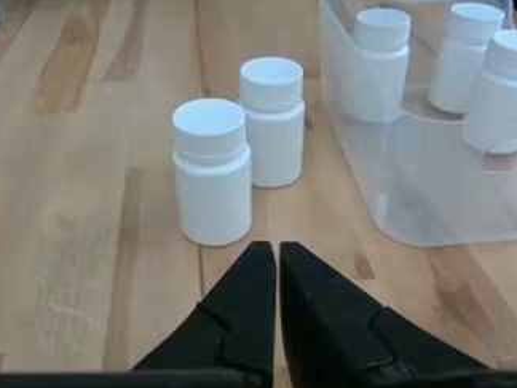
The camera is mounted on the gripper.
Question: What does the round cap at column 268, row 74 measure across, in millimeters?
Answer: 33

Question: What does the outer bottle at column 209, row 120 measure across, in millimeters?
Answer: 37

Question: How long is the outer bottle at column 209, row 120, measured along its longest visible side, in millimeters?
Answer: 77

